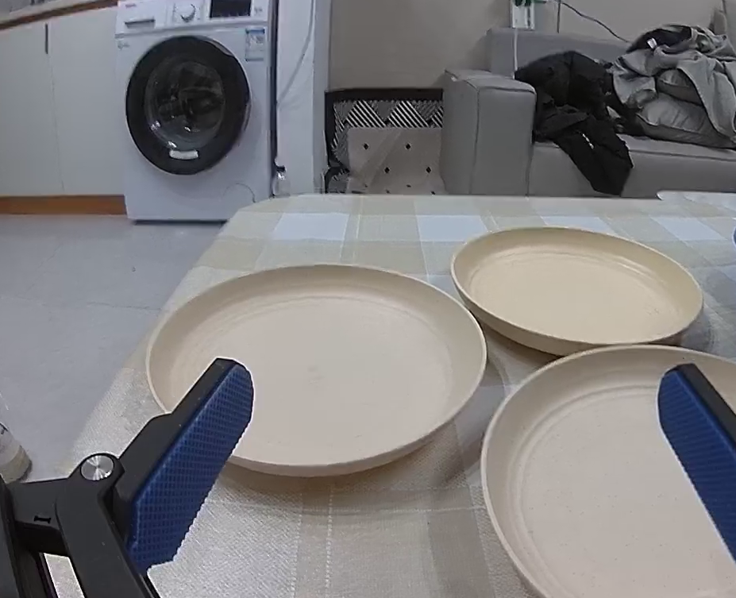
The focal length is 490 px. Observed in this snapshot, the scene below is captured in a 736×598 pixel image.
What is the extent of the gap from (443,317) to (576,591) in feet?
0.774

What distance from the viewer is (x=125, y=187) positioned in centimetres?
218.2

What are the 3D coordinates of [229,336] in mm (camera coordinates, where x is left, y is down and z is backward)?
(107, 30, -362)

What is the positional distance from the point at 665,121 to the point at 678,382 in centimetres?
245.1

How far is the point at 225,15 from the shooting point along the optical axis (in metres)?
1.831

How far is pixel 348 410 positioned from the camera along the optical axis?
0.947 feet

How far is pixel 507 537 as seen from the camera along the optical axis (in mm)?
192

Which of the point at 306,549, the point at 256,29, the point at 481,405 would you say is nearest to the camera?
the point at 306,549

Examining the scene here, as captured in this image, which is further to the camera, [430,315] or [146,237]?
[146,237]

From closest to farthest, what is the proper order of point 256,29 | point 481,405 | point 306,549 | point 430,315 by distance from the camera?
point 306,549, point 481,405, point 430,315, point 256,29

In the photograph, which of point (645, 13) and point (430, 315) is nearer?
point (430, 315)

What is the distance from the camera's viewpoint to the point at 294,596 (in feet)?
0.592

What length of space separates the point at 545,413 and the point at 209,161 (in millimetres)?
2105

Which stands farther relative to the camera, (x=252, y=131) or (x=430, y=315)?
(x=252, y=131)

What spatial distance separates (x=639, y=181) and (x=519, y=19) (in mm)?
1050

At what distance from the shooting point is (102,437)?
27.8 cm

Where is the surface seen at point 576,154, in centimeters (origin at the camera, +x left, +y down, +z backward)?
(-83.6, -57.8, -176.4)

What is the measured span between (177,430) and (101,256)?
2.247 meters

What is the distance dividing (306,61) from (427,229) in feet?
5.379

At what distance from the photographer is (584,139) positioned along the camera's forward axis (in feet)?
5.659

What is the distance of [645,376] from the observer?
0.279m

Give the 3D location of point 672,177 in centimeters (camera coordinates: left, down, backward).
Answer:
(-134.0, -51.4, -178.9)

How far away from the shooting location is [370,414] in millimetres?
286
